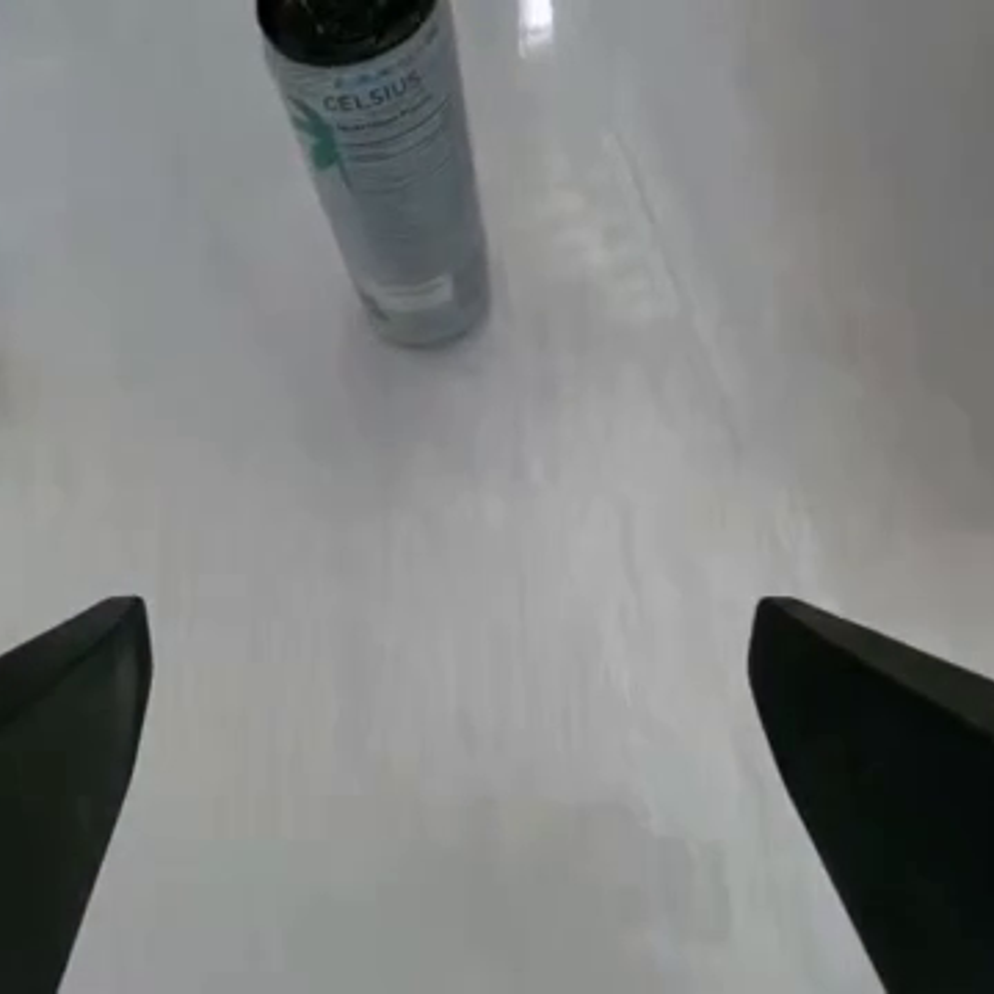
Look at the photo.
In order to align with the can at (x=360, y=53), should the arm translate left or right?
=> left
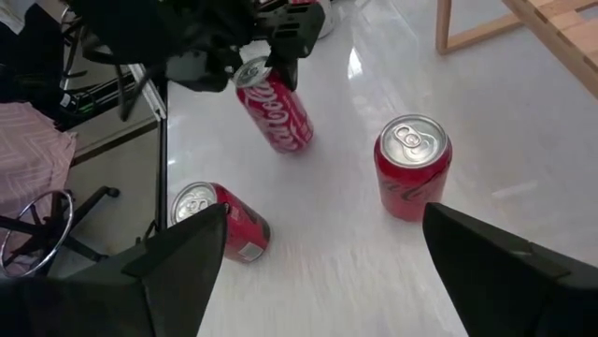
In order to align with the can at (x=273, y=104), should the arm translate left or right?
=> left
